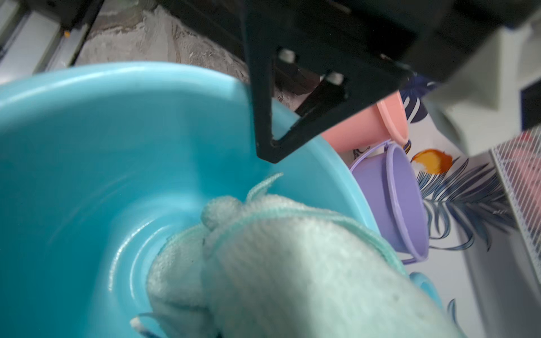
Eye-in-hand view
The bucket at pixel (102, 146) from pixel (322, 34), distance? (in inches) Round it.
4 inches.

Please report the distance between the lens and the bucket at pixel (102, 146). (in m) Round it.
0.09 metres.

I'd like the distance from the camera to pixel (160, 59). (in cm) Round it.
28 centimetres.

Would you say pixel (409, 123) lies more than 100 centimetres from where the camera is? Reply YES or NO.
NO.

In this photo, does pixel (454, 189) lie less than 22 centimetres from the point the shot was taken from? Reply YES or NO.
NO.

